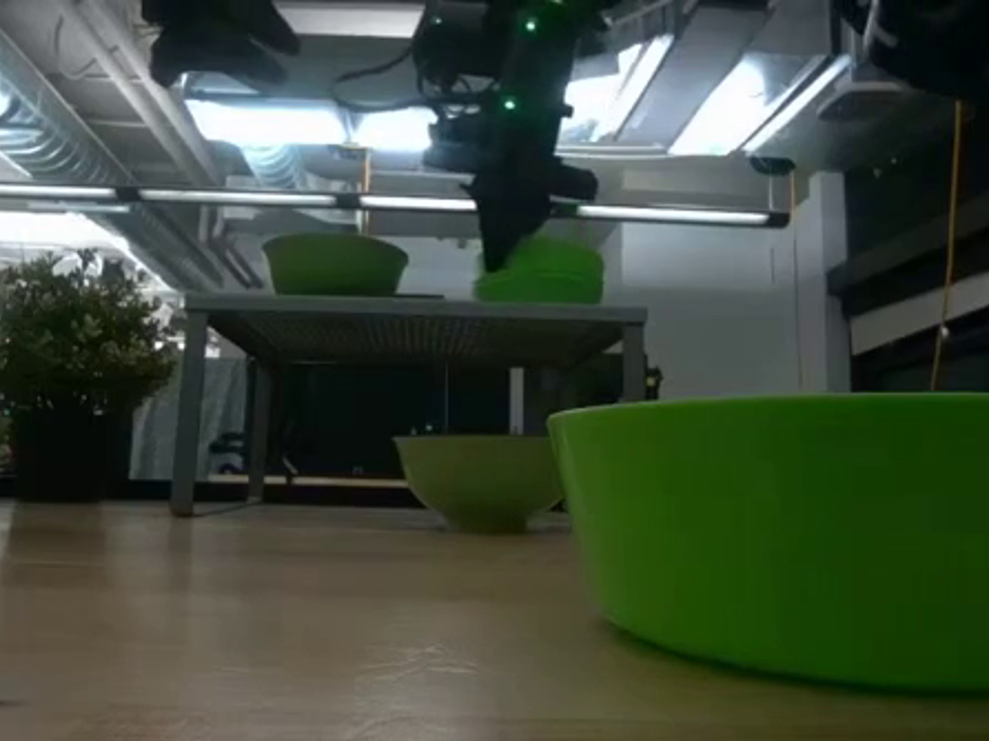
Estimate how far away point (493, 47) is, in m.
0.589
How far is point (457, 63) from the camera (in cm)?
60.8
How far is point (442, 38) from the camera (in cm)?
59.9
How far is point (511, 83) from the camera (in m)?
0.575
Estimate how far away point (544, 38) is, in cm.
55.7
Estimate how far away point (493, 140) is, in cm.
59.3
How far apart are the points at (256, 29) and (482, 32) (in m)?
0.185
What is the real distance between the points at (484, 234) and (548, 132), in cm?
9.6
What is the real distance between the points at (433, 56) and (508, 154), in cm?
11.5
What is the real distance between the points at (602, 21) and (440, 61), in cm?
13.8
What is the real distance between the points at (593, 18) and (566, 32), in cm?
2.2
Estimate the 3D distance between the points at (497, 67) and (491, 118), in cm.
5.2
